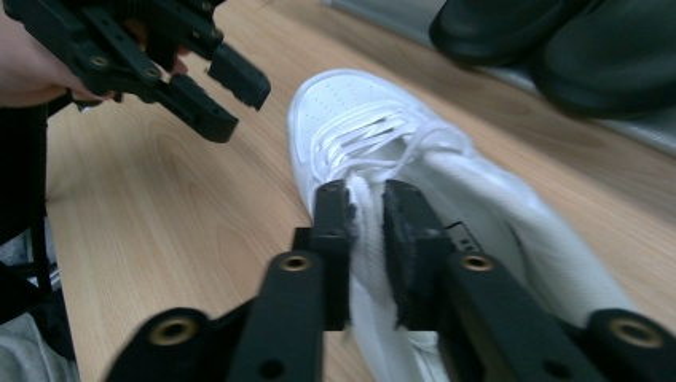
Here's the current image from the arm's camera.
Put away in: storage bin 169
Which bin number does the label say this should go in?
The label says it should go in storage bin 169.

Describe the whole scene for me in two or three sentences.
A white lace-up sneaker lies on a light wood-look surface, with black gripper jaws around part of it in the foreground. Another black gripper reaches in from the upper left, with a hand visible near it. Dark rounded objects and a grey strip are at the upper right.

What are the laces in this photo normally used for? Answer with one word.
Fastening

Point column 619, row 56 or the sneaker at column 367, row 231: which one is nearer the camera? Return JSON.
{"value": "sneaker at column 367, row 231"}

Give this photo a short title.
Robot grippers and a white sneaker

